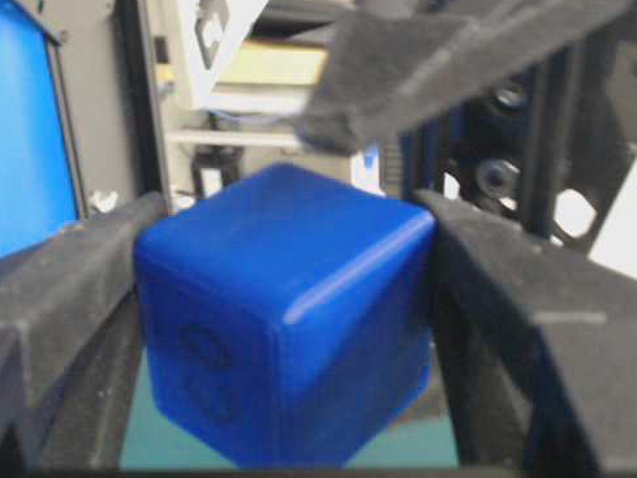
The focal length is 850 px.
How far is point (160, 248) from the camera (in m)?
0.133
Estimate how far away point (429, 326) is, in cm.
14.9
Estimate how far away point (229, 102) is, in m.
2.494
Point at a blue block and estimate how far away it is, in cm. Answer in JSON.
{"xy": [285, 289], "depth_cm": 11.8}
